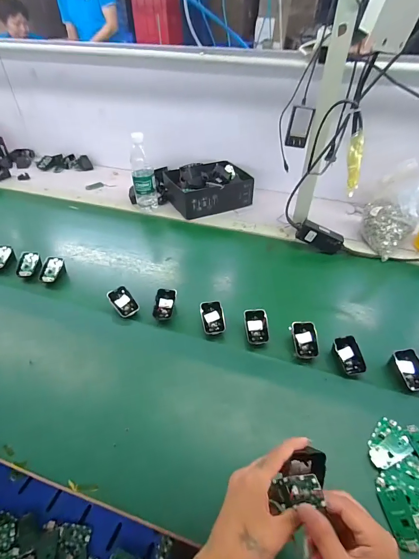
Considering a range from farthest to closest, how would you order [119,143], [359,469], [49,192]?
1. [119,143]
2. [49,192]
3. [359,469]

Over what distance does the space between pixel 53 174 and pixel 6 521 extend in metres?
1.084

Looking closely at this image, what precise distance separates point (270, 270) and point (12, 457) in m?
0.723

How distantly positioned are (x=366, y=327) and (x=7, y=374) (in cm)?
87.3

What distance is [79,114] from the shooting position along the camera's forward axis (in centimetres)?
119.3

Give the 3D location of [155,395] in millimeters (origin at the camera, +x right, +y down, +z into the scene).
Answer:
(-97, 210, 555)

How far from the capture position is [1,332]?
63.2 cm

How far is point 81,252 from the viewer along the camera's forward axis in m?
0.822

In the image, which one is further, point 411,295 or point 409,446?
point 411,295

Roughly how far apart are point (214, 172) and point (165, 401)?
730mm

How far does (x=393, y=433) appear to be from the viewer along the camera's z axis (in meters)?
0.480

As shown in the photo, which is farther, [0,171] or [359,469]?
[0,171]

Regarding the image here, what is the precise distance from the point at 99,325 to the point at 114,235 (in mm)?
410

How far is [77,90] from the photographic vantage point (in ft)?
3.779

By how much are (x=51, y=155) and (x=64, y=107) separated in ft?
0.668

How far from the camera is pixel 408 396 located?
528mm

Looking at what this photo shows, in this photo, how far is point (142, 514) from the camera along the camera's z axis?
0.440m

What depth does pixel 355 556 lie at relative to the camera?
0.278 metres

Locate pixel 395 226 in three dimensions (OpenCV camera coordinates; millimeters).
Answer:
(480, -136, 790)

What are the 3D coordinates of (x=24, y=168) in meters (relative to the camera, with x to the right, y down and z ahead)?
(-0.727, -0.435, 1.207)

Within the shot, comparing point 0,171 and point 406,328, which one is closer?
point 406,328

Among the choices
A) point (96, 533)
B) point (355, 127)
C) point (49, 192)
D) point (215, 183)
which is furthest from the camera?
point (49, 192)

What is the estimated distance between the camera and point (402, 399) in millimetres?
525
